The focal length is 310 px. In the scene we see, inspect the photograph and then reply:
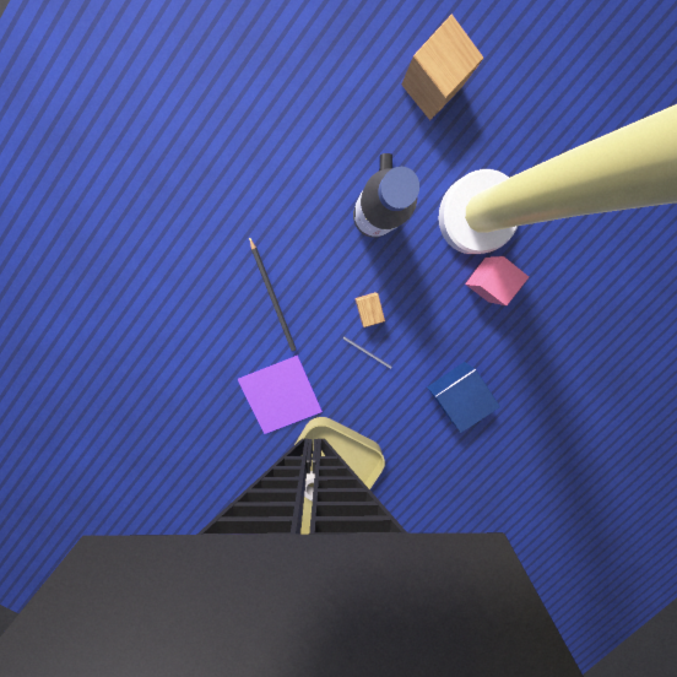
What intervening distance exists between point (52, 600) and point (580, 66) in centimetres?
55.4

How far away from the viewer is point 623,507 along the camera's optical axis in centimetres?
47.4

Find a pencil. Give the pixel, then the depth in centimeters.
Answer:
(272,296), 37.5 centimeters

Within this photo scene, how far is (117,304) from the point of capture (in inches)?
14.73

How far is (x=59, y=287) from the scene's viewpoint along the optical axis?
0.37 metres

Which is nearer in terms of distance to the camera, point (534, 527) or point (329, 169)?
point (329, 169)

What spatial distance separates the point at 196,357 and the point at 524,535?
0.54 metres

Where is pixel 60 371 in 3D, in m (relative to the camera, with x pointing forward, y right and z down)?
(0.388, -0.347, 0.041)

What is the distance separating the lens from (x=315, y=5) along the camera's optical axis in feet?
1.05

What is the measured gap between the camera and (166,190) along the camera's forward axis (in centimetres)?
35.0

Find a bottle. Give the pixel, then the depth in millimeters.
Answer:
(386,201), 244 millimeters

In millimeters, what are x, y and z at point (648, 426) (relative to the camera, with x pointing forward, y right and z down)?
(446, 438, 125)

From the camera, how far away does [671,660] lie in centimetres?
158.7

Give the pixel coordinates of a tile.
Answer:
[280, 394]

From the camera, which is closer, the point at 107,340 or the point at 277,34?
the point at 277,34

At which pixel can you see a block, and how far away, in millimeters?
(369, 309), 367 millimeters

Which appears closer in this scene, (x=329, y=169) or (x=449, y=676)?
(x=449, y=676)

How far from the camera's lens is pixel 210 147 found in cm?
34.3

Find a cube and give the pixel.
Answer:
(497, 280)

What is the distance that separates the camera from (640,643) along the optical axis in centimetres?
155.1

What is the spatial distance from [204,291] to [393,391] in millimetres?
270

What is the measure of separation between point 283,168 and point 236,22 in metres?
0.14
